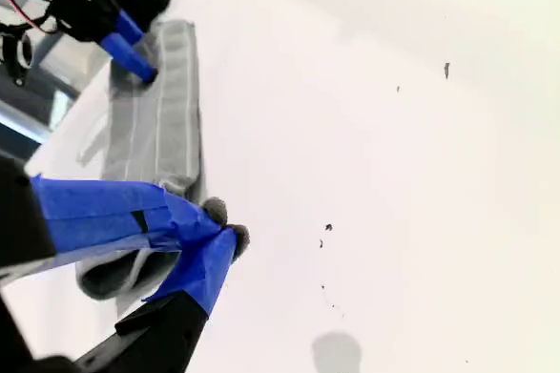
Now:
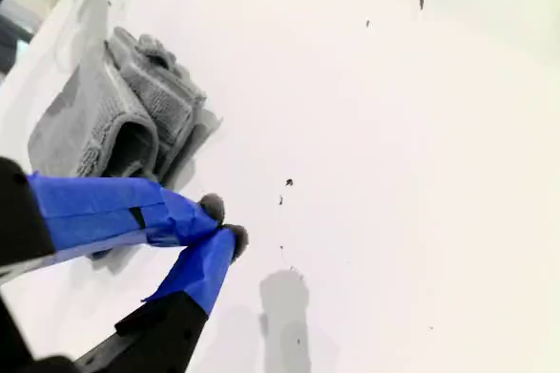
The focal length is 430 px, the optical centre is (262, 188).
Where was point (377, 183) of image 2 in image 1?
[411, 229]
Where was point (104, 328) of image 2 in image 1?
hidden
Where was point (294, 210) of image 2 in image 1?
[334, 252]
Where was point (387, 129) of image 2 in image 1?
[419, 181]
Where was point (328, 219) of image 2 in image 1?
[366, 261]
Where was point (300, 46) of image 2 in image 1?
[335, 106]
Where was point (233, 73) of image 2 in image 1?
[273, 129]
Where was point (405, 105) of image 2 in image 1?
[435, 160]
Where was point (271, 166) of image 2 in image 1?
[311, 212]
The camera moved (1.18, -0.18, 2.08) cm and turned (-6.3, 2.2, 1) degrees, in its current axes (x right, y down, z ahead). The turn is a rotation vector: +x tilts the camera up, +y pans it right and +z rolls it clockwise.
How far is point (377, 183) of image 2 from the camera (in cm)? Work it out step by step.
Same point in image 1: (411, 229)
Lens distortion: small
Without the rotation = (411, 229) rotated by (6.3, -2.2, -1) degrees = (392, 179)
Parallax in x = 392 - 377 = 15 px
Pixels from centre = 392 - 262 = 130 px
Depth = (focal length * move right - pixels from centre * move ahead) / parallax = (430 * 1.18 - 130 * 2.08) / 15 = (507.4 - 270.4) / 15 = 237 / 15 = 15.8 cm
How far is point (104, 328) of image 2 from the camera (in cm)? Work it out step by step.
Same point in image 1: hidden, so can't triangulate
Depth by eye ≈ 21.6 cm
